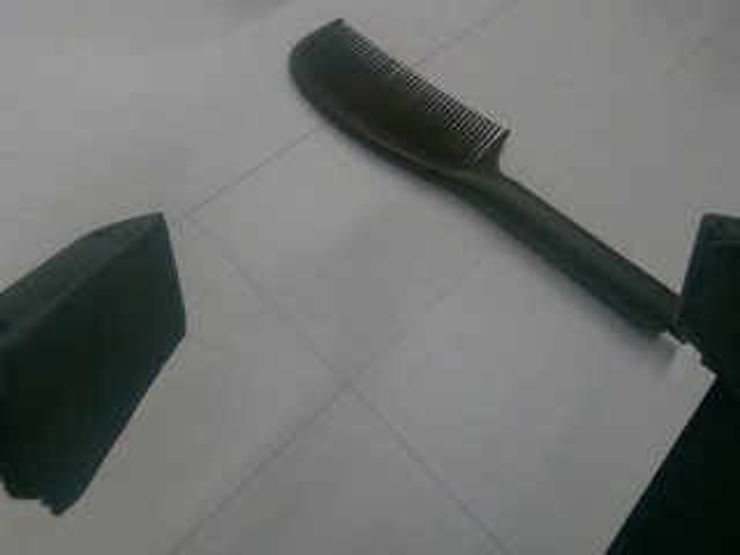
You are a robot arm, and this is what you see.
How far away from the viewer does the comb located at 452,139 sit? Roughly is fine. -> 9 inches
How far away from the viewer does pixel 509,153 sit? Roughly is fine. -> 9 inches
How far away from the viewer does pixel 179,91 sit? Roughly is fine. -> 9 inches
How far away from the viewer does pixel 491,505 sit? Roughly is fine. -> 7 inches
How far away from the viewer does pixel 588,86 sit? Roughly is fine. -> 10 inches
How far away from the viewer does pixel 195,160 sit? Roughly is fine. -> 8 inches
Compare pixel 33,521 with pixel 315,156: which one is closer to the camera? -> pixel 33,521
